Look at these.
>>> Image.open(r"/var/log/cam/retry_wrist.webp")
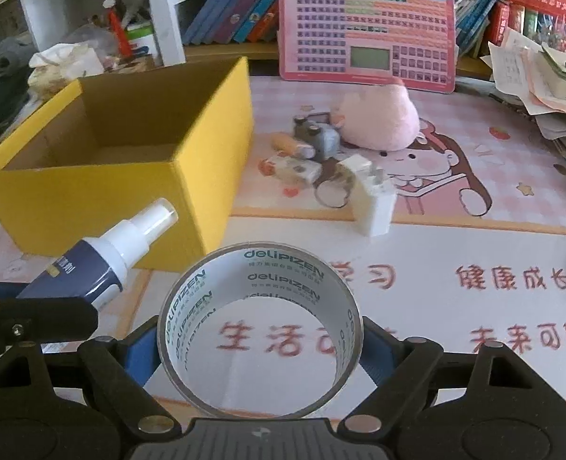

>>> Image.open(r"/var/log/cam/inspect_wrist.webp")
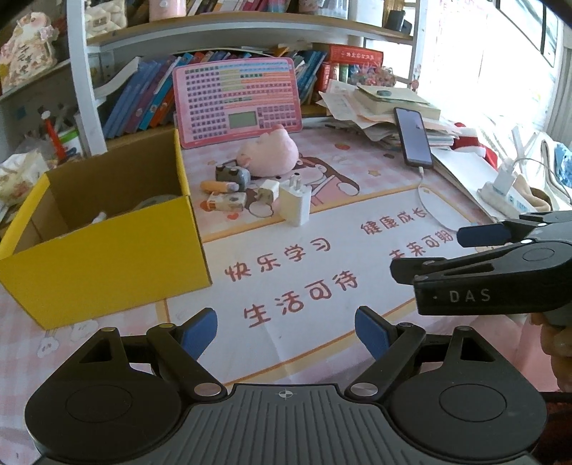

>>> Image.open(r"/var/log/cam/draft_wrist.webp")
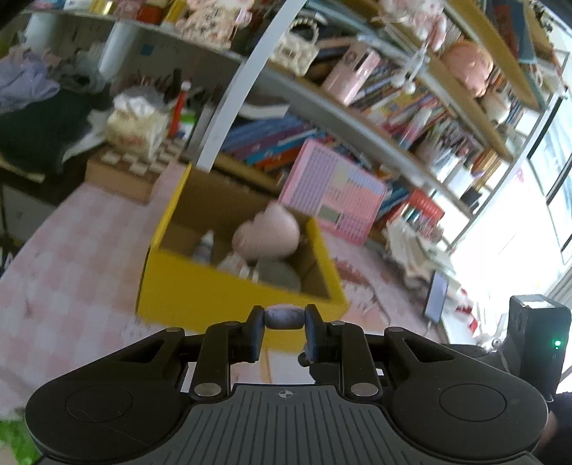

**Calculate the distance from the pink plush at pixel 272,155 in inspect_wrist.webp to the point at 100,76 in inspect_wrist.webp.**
650 millimeters.

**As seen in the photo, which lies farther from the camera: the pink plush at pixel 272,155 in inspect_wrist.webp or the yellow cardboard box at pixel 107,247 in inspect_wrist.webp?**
The pink plush.

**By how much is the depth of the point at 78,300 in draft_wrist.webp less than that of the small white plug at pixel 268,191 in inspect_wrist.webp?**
155 millimeters.

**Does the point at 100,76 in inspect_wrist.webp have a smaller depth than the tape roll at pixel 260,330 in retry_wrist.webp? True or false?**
False.

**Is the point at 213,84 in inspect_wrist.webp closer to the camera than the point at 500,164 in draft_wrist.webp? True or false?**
True.

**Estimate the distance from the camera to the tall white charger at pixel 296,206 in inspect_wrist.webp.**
350 millimeters.

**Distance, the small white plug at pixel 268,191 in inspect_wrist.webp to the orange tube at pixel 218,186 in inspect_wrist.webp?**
80 millimeters.

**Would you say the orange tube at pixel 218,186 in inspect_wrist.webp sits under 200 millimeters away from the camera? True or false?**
False.

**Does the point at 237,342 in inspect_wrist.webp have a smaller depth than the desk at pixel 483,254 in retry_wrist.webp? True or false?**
True.

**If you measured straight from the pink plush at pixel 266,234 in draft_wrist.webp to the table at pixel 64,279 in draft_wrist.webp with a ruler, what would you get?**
302 millimeters.

